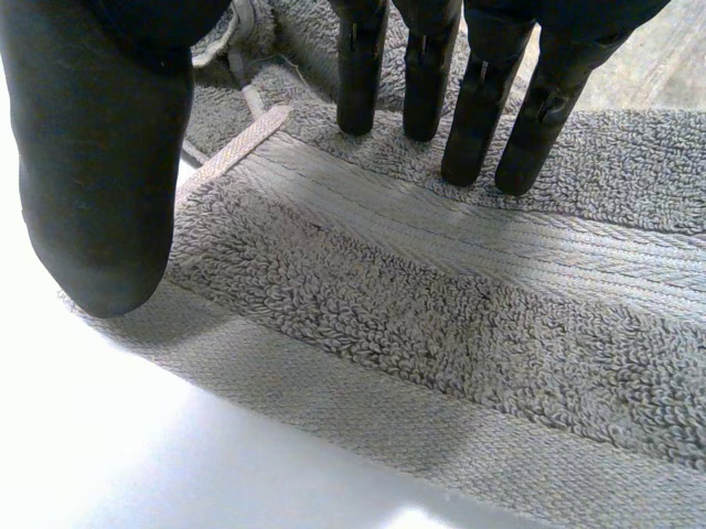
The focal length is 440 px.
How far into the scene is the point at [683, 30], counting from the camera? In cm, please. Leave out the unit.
50.1
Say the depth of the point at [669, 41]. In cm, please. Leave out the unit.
51.0
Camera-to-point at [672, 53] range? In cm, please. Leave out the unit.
51.1
